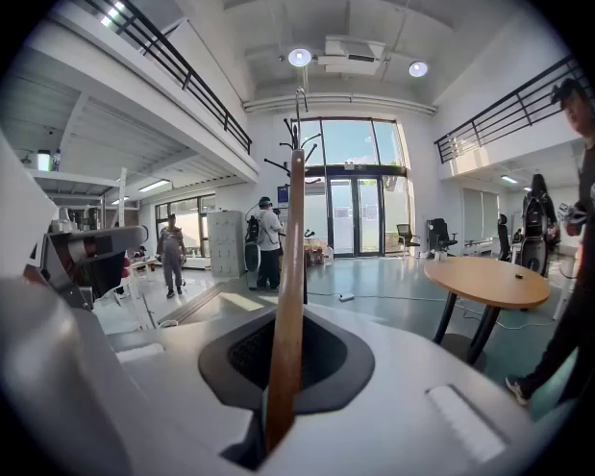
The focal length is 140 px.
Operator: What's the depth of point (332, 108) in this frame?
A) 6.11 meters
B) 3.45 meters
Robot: B) 3.45 meters
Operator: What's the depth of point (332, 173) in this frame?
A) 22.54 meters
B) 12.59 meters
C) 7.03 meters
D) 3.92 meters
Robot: D) 3.92 meters
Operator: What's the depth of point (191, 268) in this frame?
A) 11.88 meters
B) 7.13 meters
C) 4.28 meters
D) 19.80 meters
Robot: C) 4.28 meters
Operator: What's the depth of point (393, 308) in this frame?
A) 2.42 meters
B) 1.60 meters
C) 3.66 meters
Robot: B) 1.60 meters
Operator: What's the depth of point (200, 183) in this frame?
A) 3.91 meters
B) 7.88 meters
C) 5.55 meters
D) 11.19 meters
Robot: A) 3.91 meters
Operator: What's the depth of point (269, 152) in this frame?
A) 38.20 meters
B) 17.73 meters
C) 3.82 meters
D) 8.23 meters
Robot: C) 3.82 meters
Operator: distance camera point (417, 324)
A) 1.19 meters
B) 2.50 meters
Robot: A) 1.19 meters
